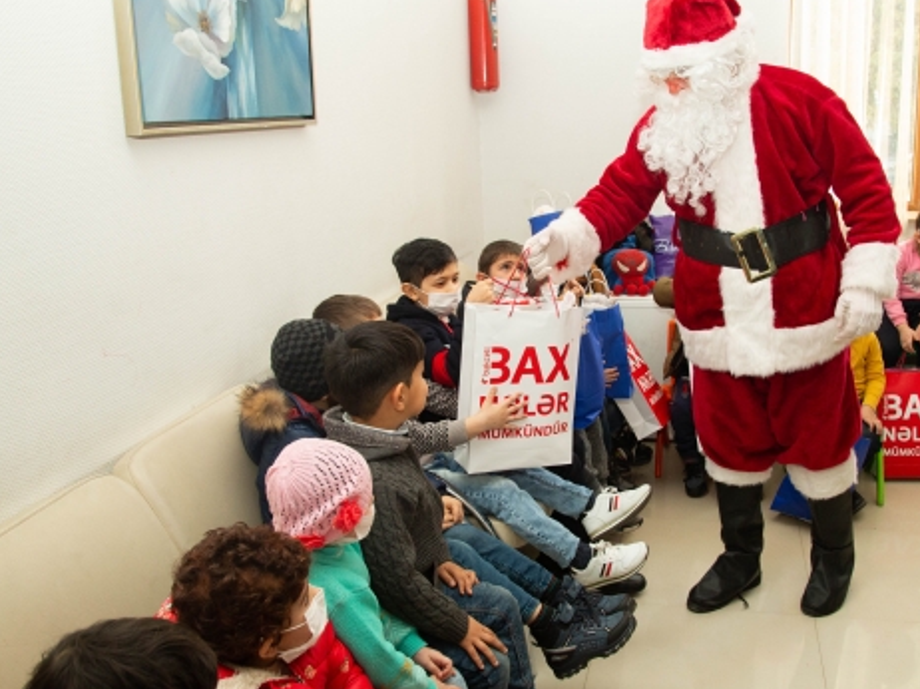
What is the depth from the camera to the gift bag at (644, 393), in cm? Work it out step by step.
Opposite edges: (625, 341), (669, 418)
True size across the view ≈ 30.8 cm
Apparent size = √((669 - 625)² + (418 - 341)²) = 89 px
Focal length ≈ 930 px
Depth = focal length · true size / apparent size = 930 · 30.8 / 89 = 321.8 cm
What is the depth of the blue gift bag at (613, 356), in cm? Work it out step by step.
Opposite edges: (602, 306), (624, 398)
True size across the view ≈ 31.2 cm
Apparent size = √((624 - 602)² + (398 - 306)²) = 95 px
Depth = focal length · true size / apparent size = 930 · 31.2 / 95 = 305.4 cm
